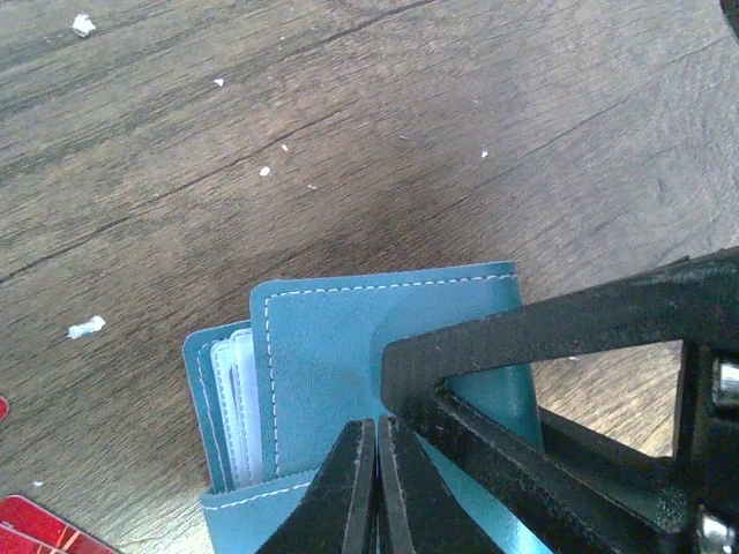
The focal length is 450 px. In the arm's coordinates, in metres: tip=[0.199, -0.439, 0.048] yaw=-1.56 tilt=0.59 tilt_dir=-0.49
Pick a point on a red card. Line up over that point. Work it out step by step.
Red card: at (27, 518)
Where the gripper would land: (338, 411)
Offset right in the picture: about -0.076 m
Offset up in the picture: about -0.020 m
Picture right, in the arm's axes = (cos(yaw), sin(yaw)) = (cos(-1.56), sin(-1.56)) = (0.011, -1.000)
Picture up, in the arm's axes = (-sin(yaw), cos(yaw)) = (1.000, 0.011)
Move = offset right * picture right + offset up * picture up = -0.076 * (0.011, -1.000) + (-0.020) * (1.000, 0.011) = (-0.021, 0.076) m
New position = tip + move = (0.199, -0.439) + (-0.021, 0.076) = (0.178, -0.363) m
Length of the move = sqrt((-0.021)^2 + 0.076^2) = 0.079 m
Lined up already (within 0.02 m)? 0.079 >= 0.02, so no
